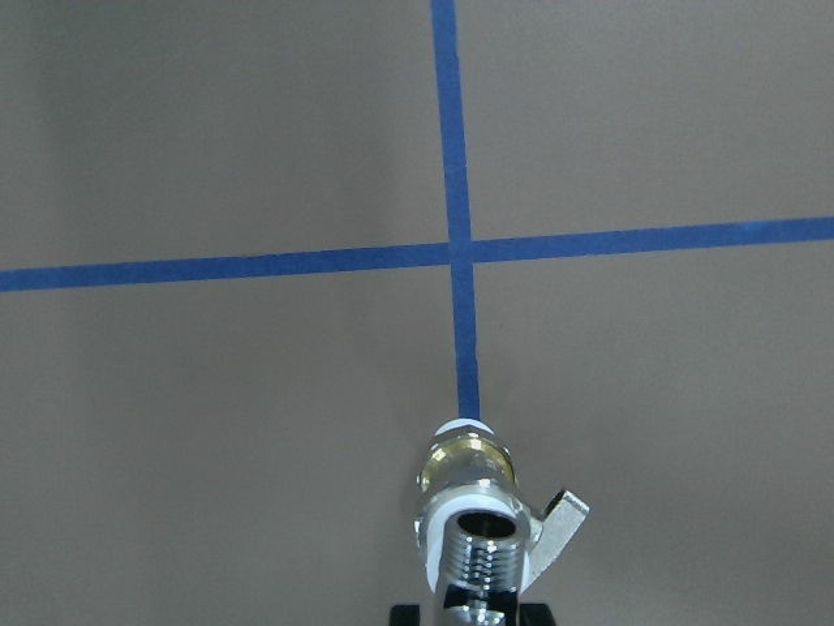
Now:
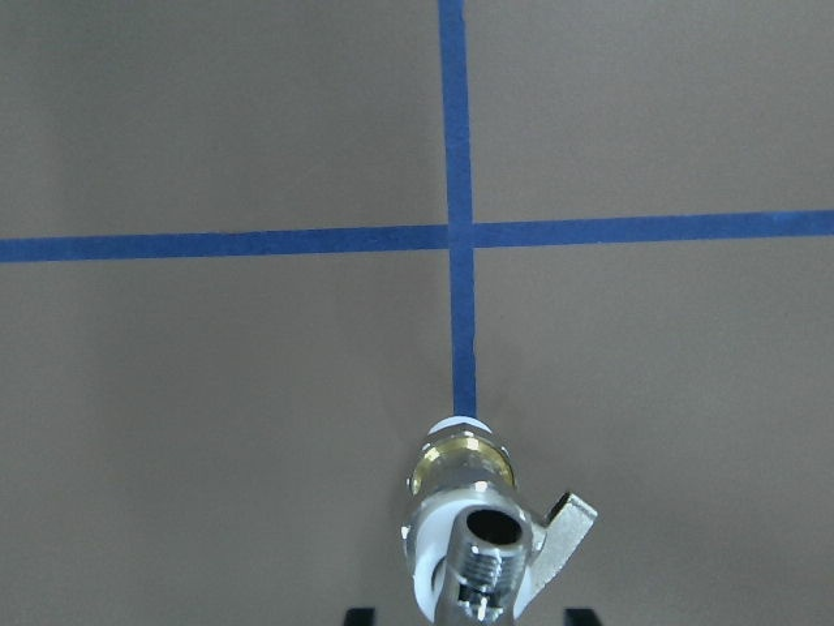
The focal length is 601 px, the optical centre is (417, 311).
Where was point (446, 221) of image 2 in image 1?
[447, 239]
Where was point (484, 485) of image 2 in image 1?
[487, 482]
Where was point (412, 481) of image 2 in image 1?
[421, 479]
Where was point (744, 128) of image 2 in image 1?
[716, 147]
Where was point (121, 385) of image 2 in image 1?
[150, 398]
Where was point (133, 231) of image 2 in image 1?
[158, 256]
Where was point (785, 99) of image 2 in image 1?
[752, 120]
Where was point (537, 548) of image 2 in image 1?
[535, 539]
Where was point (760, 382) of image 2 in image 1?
[738, 378]
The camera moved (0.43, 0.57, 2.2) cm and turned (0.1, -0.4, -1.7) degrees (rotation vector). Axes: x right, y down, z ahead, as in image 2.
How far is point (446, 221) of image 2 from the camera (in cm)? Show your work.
Match in image 1: (447, 239)
Lens distortion: small
Corrected for the turn = (447, 239) rotated by (-0.1, 0.4, 1.7) degrees = (453, 241)
Disparity in y = 241 − 221 = 20 px
Pixels from centre = 241 − 311 = -70 px
Depth = (focal length × move down − pixels from centre × move ahead) / disparity = (601 × 0.57 − (-70) × 2.2) / 20 = (342.57 − (-154)) / 20 = 496.57 / 20 = 24.8 cm
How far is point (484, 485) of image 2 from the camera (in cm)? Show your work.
Match in image 1: (487, 482)
Lens distortion: small
Corrected for the turn = (487, 482) rotated by (-0.1, 0.4, 1.7) degrees = (486, 485)
Disparity in x = 486 − 484 = 2 px, too small to triangulate
Depth ≈ 19.8 cm
